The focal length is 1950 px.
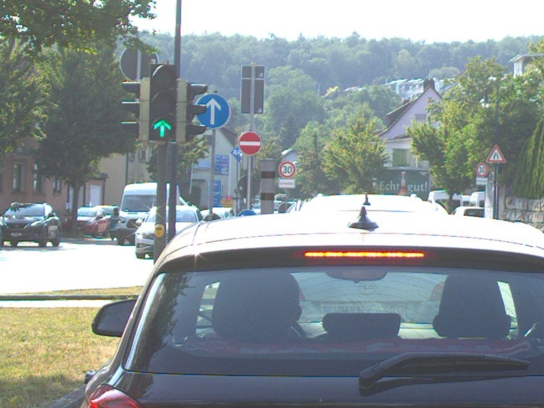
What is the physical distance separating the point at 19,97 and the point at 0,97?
68.8 inches

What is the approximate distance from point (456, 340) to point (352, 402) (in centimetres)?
68

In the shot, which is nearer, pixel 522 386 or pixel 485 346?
pixel 522 386

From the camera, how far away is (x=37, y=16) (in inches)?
743

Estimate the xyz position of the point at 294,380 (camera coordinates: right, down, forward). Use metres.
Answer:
(0.06, 0.44, 4.92)

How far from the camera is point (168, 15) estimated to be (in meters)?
17.1

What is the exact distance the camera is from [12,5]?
16505mm

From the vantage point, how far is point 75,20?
1723 centimetres

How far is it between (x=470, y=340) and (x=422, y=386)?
61 cm

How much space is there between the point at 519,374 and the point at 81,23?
12346 mm

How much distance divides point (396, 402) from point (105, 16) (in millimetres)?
12418

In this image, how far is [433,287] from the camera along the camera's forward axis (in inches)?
204

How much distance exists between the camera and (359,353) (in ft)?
17.7

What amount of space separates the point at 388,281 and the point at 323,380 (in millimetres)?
435

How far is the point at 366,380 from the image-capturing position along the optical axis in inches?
195

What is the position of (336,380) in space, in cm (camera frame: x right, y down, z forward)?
(17, 46, 506)

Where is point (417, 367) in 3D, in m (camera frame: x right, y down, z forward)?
(0.40, 0.45, 5.33)

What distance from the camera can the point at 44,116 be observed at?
7811cm

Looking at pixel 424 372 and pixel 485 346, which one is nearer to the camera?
pixel 424 372

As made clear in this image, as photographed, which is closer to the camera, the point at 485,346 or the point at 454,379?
the point at 454,379

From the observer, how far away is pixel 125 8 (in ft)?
63.5
